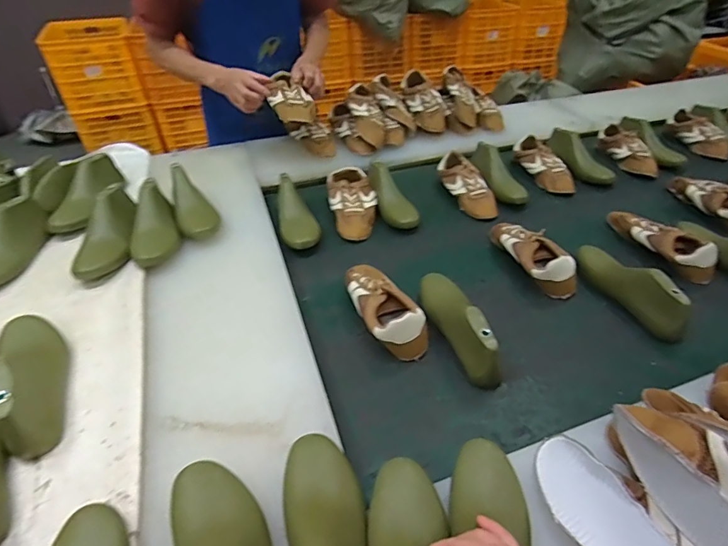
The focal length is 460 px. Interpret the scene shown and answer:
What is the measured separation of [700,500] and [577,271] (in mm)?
492

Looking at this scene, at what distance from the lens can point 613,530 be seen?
1.403 ft

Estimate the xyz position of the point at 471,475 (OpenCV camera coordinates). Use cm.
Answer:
(11.6, 21.8, 48.3)

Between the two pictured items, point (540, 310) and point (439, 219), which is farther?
point (439, 219)

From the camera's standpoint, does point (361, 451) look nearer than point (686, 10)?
Yes

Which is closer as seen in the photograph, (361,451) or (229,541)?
(229,541)

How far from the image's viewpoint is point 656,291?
2.314 feet

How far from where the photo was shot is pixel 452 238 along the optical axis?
97.9 cm

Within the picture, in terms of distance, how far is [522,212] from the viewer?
3.509ft

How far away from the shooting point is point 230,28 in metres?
1.18

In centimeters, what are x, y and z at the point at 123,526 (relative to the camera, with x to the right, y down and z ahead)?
(-24.5, 26.1, 49.8)

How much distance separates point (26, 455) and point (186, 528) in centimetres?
26.2

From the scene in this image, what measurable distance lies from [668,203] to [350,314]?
86.7cm

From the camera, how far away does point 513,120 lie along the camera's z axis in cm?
151.9

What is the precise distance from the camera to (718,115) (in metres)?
1.35

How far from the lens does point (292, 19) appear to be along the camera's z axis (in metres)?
1.22

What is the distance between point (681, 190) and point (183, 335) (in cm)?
115.9

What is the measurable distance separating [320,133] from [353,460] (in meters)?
0.88

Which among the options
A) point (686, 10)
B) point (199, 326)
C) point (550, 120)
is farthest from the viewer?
point (686, 10)

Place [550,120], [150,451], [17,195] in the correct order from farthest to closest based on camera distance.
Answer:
[550,120] > [17,195] > [150,451]

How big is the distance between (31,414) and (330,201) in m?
0.66

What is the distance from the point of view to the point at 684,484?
40.4 cm

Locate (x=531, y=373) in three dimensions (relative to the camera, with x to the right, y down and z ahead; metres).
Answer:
(0.259, 0.156, 0.684)
